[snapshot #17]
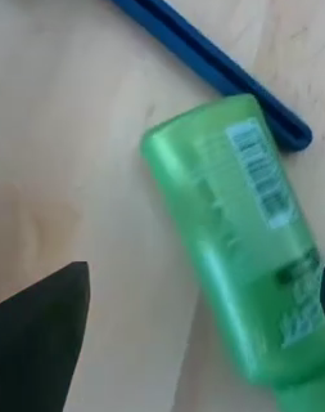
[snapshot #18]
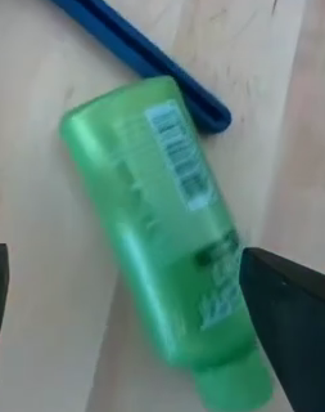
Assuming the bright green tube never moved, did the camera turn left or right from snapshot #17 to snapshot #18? right
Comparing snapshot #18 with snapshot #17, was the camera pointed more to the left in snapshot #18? no
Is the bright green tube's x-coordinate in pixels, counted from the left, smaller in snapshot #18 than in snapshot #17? yes
